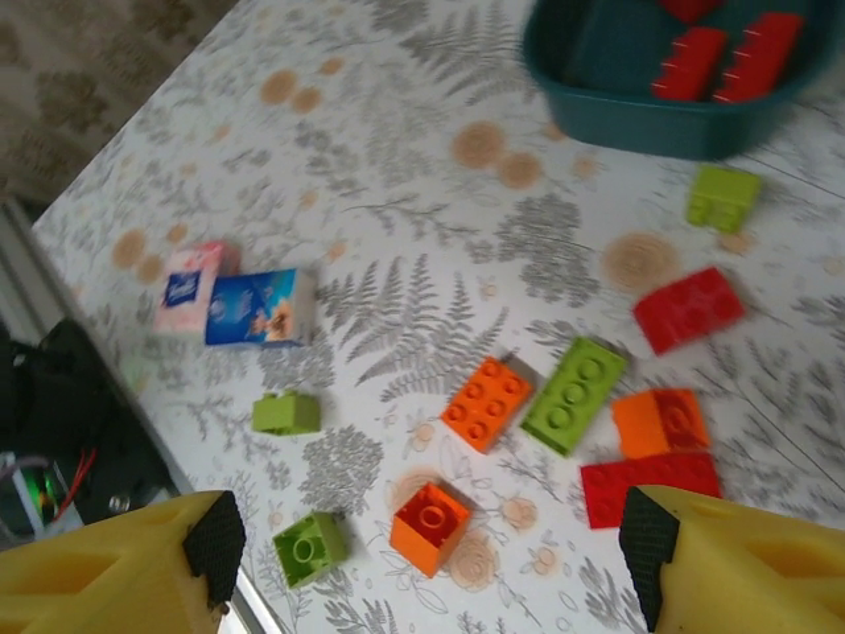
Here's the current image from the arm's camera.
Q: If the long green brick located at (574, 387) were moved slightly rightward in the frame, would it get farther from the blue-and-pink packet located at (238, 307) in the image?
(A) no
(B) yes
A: (B) yes
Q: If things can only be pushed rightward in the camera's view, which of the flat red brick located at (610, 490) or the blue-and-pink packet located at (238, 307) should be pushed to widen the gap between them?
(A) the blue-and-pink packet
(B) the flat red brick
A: (B) the flat red brick
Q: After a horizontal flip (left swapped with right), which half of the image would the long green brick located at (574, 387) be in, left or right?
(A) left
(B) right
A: (A) left
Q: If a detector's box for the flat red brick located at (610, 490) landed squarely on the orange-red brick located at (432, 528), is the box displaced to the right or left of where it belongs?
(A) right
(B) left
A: (B) left
